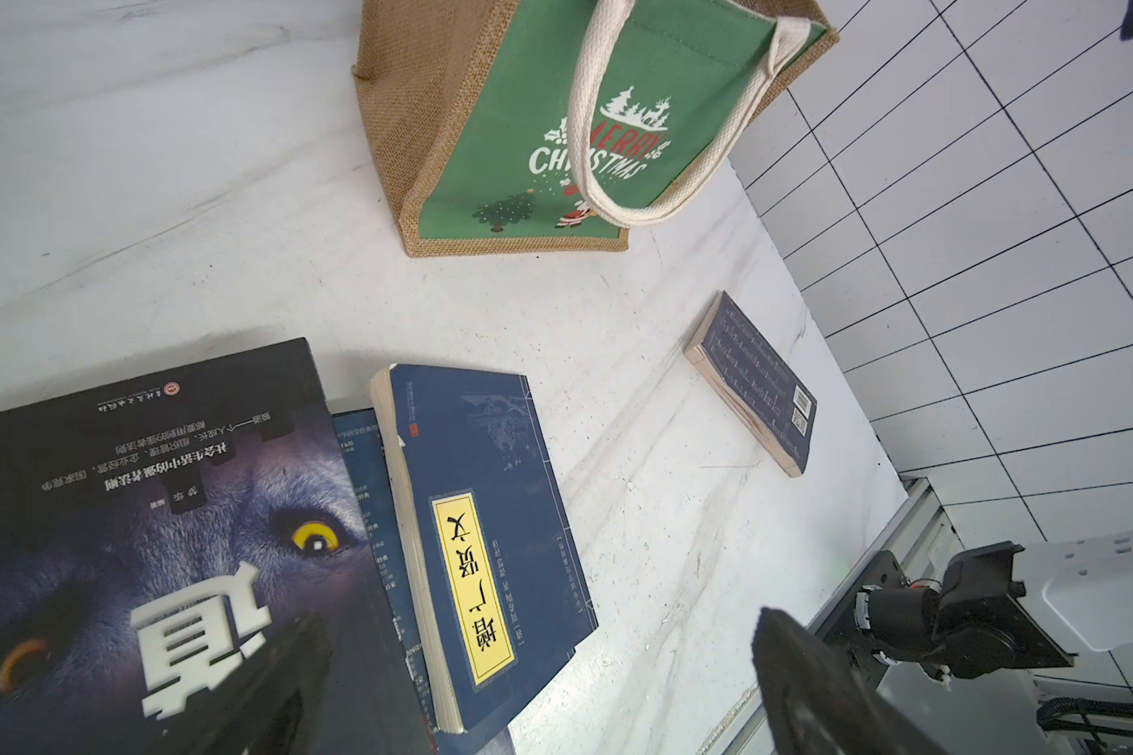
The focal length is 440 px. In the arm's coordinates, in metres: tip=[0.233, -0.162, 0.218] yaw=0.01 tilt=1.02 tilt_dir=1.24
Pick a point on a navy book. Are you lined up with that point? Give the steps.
Navy book: at (499, 589)
Where the gripper would land if it went straight down: (383, 622)
Offset right in the picture: about 0.067 m
Offset up in the picture: about 0.016 m
Picture right, in the arm's axes = (cos(yaw), sin(yaw)) = (cos(0.01), sin(0.01)) = (1.000, 0.010)
Picture up, in the arm's axes = (-sin(yaw), cos(yaw)) = (-0.010, 1.000)
Move = offset right * picture right + offset up * picture up = 0.067 * (1.000, 0.010) + 0.016 * (-0.010, 1.000) = (0.067, 0.017) m
Target = tip + move = (0.233, -0.162) + (0.067, 0.017) = (0.300, -0.145) m
Length of the move = sqrt(0.067^2 + 0.017^2) = 0.069 m
Lined up (within 0.02 m)? 0.069 >= 0.02, so no
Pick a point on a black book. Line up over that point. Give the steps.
Black book: at (157, 522)
Where the gripper would land if it went straight down: (383, 622)
Offset right in the picture: about -0.102 m
Offset up in the picture: about 0.038 m
Picture right, in the arm's axes = (cos(yaw), sin(yaw)) = (cos(0.01), sin(0.01)) = (1.000, 0.010)
Picture up, in the arm's axes = (-sin(yaw), cos(yaw)) = (-0.010, 1.000)
Move = offset right * picture right + offset up * picture up = -0.102 * (1.000, 0.010) + 0.038 * (-0.010, 1.000) = (-0.102, 0.037) m
Target = tip + move = (0.233, -0.162) + (-0.102, 0.037) = (0.131, -0.125) m
Length of the move = sqrt((-0.102)^2 + 0.037^2) = 0.109 m
Lined up already (within 0.02 m)? 0.109 >= 0.02, so no
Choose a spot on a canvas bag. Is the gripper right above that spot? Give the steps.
Canvas bag: at (491, 76)
Where the gripper would land if it went straight down: (383, 622)
Offset right in the picture: about -0.005 m (as if seen from straight overhead; perspective puts the point's pixel right of the landing spot)
Offset up in the picture: about 0.243 m
Picture right, in the arm's axes = (cos(yaw), sin(yaw)) = (cos(0.01), sin(0.01)) = (1.000, 0.010)
Picture up, in the arm's axes = (-sin(yaw), cos(yaw)) = (-0.010, 1.000)
Move = offset right * picture right + offset up * picture up = -0.005 * (1.000, 0.010) + 0.243 * (-0.010, 1.000) = (-0.007, 0.243) m
Target = tip + move = (0.233, -0.162) + (-0.007, 0.243) = (0.226, 0.081) m
Length of the move = sqrt((-0.007)^2 + 0.243^2) = 0.243 m
Lined up (within 0.02 m)? 0.243 >= 0.02, so no
